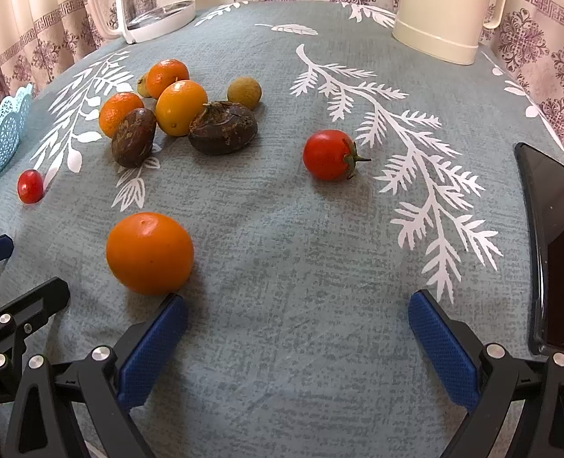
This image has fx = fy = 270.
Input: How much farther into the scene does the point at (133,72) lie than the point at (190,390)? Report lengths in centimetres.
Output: Approximately 17.1cm
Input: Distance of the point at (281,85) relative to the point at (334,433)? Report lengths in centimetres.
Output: Approximately 23.1cm
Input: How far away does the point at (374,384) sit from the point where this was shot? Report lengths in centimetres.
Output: Approximately 8.9cm
